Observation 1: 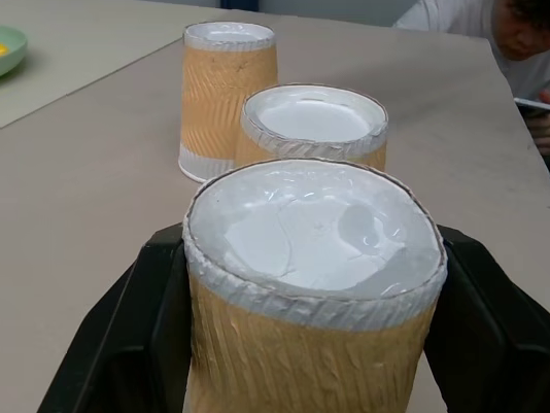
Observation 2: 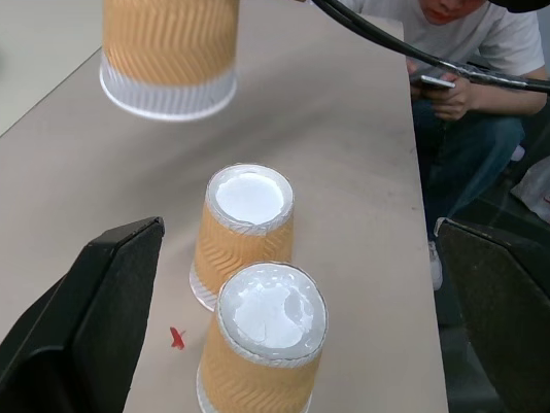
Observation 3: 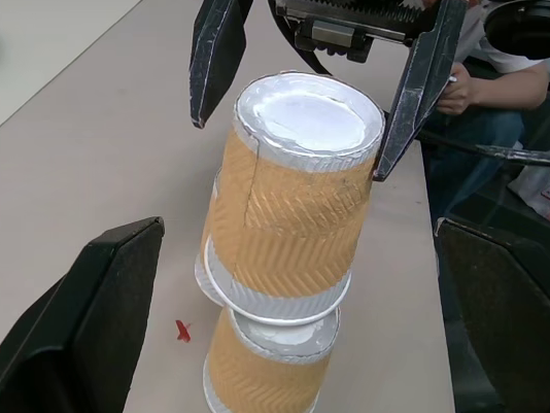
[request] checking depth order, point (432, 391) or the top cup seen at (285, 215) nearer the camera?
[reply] The top cup seen at (285, 215).
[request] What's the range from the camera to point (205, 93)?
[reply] 150 mm.
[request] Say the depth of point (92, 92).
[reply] 408 mm.
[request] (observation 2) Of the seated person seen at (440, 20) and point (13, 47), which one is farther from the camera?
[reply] The seated person seen at (440, 20).
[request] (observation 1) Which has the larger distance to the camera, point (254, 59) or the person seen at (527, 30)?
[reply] The person seen at (527, 30).
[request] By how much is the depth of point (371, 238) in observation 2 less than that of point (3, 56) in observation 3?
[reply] 92 mm.
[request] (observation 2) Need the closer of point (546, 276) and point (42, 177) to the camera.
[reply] Point (546, 276).
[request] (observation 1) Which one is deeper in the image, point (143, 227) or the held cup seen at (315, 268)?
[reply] Point (143, 227).
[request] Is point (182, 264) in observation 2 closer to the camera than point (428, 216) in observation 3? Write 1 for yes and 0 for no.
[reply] 1
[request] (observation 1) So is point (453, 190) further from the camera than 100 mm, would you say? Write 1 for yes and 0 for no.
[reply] 1
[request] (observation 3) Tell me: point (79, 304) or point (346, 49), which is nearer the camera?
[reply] Point (79, 304).
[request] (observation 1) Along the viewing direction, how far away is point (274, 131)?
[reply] 134 mm.
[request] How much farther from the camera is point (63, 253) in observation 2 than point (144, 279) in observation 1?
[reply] 214 mm.
